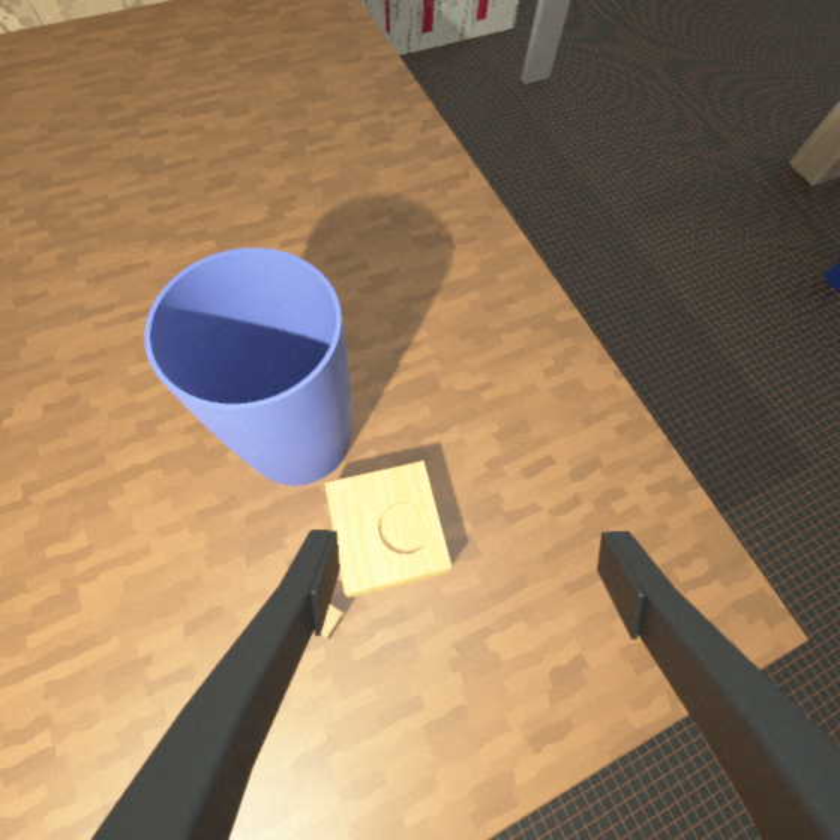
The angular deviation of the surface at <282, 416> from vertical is 1 degree.
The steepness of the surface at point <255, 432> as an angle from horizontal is 89 degrees.
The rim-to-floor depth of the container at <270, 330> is 197 millimetres.
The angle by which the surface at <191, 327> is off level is 89 degrees.
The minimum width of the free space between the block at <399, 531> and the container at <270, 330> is 15 millimetres.
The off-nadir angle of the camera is 24 degrees.
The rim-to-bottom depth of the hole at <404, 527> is 6 millimetres.
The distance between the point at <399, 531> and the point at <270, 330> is 213 millimetres.
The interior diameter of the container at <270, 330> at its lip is 121 millimetres.
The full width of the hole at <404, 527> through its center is 47 millimetres.
